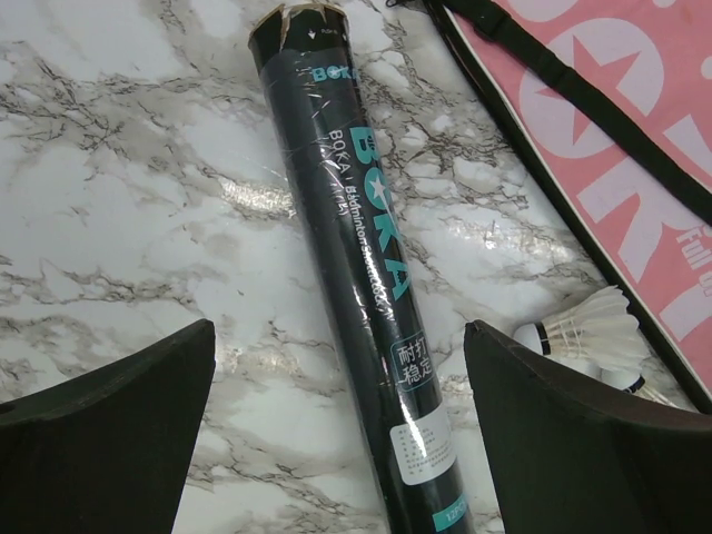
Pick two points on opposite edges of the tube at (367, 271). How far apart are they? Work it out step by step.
True span ≈ 5.9 cm
Edges: (320, 284), (405, 262)
Span in pixels = √((405 - 320)² + (284 - 262)²) = 88 px
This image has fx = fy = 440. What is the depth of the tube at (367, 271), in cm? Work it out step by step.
Depth = focal length · true span / span in pixels = 440 · 5.9 / 88 = 29.5 cm
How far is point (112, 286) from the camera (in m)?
0.34
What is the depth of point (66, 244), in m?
0.34
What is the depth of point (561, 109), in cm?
32.2
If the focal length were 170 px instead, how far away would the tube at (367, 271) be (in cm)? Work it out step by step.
Depth = focal length · true span / span in pixels = 170 · 5.9 / 88 = 11.4 cm
